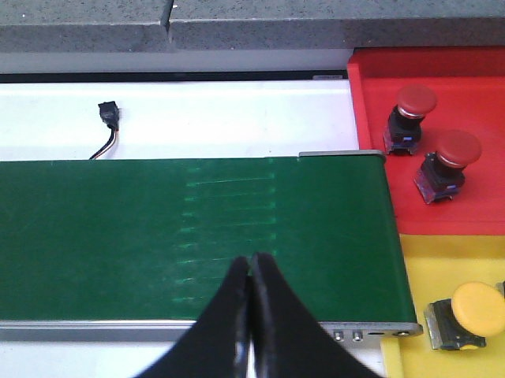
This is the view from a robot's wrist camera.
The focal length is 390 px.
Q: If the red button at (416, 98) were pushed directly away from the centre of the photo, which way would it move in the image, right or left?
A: right
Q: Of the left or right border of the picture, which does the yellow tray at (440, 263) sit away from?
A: left
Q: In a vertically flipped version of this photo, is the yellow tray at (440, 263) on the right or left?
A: right
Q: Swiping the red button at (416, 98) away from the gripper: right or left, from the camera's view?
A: right
